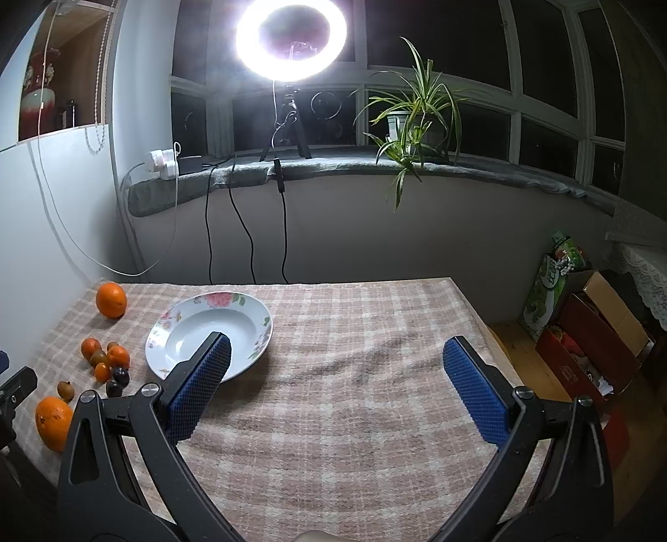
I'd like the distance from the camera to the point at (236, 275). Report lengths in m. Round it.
Relative to the camera, the point at (236, 275) sits at a depth of 0.60 m.
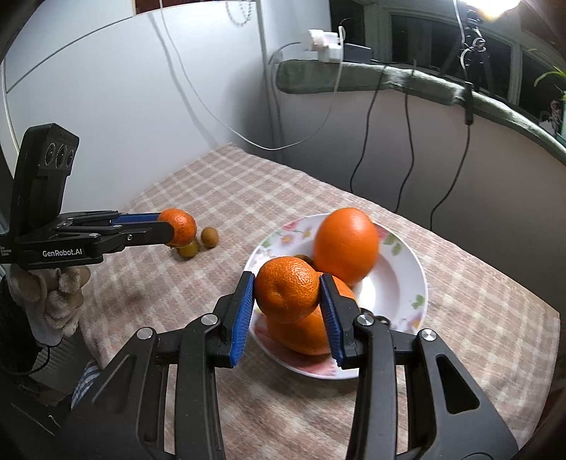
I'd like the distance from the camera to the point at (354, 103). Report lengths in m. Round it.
Relative to the camera, the point at (354, 103) sits at a depth of 0.37 m.
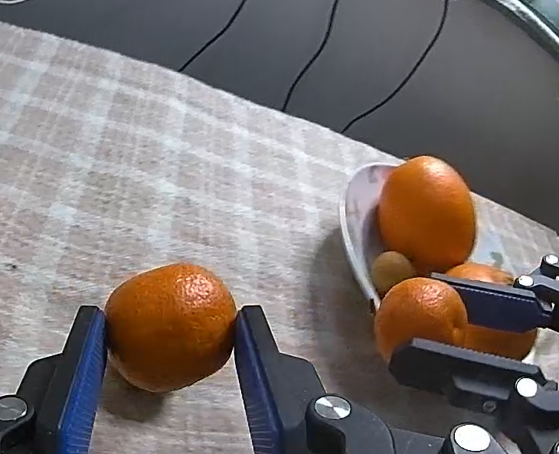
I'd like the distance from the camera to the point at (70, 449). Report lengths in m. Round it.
Relative to the camera, the point at (70, 449) sits at a depth of 0.07 m.
